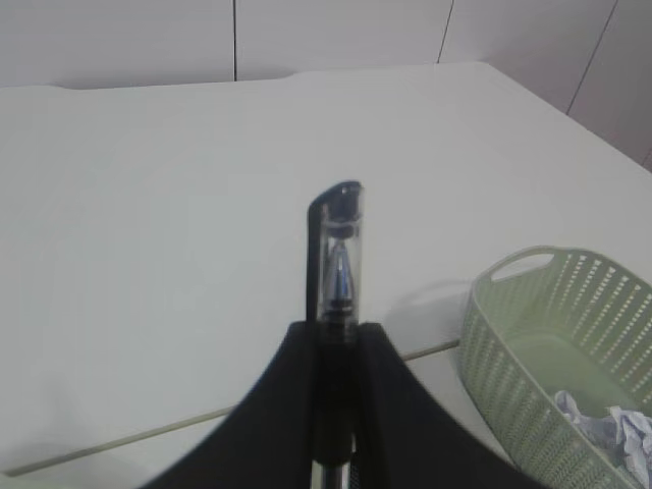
Is distance camera to the point at column 521, row 53 smaller than 200 centimetres? Answer yes or no.
Answer:
Yes.
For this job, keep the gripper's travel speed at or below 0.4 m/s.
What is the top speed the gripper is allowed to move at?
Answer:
0.4 m/s
distance from camera to the pen at column 334, row 268, in centimetres?
Answer:
10.8 centimetres.
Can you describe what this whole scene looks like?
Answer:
A dark gripper at the bottom of the view holds a slim, pen-like object with a clear section and dark parts upright over a white surface. On the right is a pale green basket with something crumpled and whitish inside. The background is plain and light grey.
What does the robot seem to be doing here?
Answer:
Holding up a pen-like object
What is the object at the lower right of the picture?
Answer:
A pale green basket
